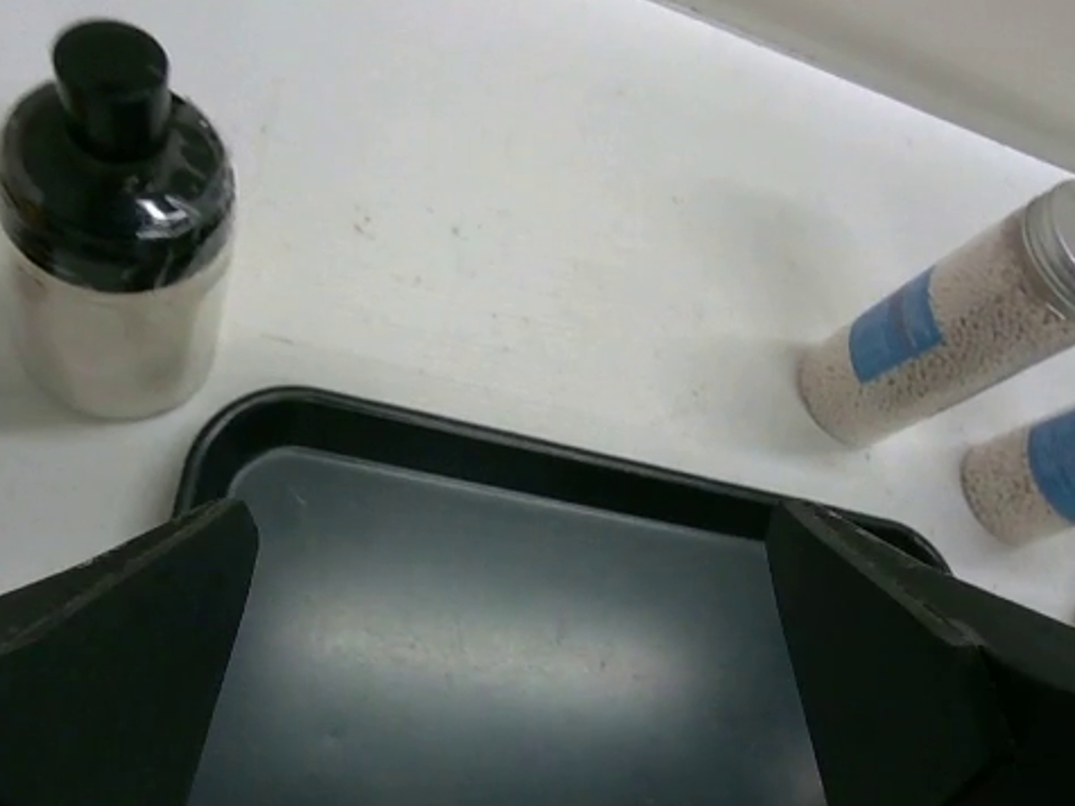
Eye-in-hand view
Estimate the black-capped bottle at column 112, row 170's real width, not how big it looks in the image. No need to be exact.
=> 56 mm
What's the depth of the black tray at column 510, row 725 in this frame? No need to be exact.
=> 325 mm
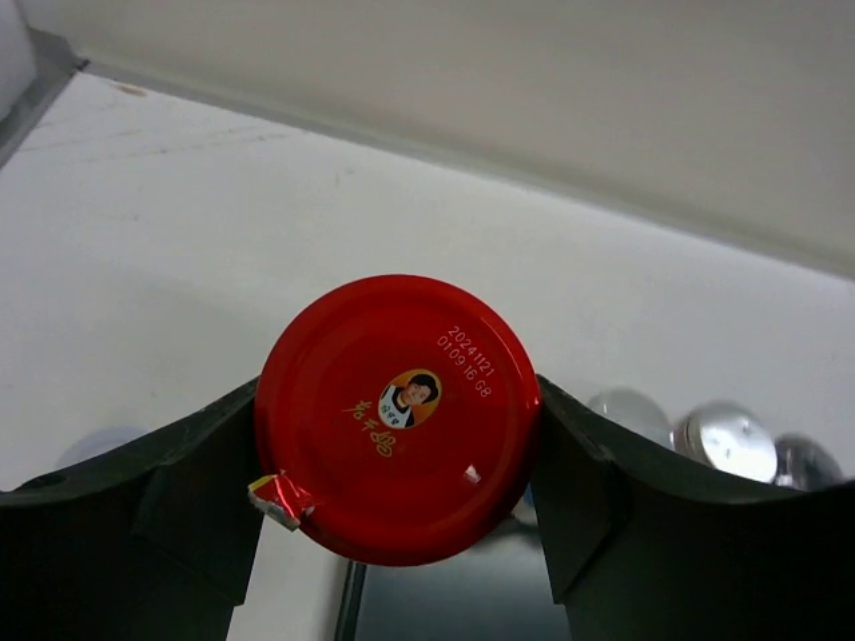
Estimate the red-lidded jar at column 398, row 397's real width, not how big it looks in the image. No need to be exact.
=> 64 mm
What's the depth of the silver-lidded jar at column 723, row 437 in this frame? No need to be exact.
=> 327 mm
